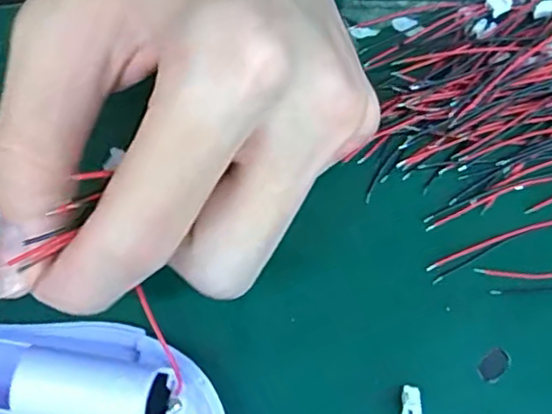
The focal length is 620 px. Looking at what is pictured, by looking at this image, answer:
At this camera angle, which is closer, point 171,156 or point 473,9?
point 171,156

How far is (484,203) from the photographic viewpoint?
0.183 meters

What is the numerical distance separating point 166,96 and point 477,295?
104 mm

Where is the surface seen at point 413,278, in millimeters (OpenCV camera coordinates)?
(39, 20, 175)

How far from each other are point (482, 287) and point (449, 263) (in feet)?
0.037

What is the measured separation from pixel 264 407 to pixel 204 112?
8.5 cm

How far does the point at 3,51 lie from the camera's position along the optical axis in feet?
0.701

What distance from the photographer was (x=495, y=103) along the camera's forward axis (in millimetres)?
192

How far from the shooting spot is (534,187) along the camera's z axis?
185 millimetres

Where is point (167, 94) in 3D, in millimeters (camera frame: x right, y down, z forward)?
(-21, -22, 121)

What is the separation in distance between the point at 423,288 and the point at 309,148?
0.065 meters

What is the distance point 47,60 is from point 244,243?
60 millimetres

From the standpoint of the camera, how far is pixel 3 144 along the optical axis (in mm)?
139

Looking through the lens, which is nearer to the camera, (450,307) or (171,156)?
(171,156)

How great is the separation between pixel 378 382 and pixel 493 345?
0.109 ft

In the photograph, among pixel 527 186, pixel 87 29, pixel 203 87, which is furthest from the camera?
pixel 527 186

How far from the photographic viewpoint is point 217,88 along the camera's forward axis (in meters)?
0.118

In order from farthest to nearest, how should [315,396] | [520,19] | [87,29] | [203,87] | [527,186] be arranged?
[520,19] > [527,186] > [315,396] > [87,29] > [203,87]

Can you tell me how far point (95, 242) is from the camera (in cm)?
12.9

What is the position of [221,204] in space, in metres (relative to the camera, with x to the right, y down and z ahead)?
(-0.012, -0.001, 0.138)

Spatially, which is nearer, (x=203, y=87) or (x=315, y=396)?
(x=203, y=87)

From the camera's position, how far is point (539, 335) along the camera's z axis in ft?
0.548

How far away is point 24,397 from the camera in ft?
0.489
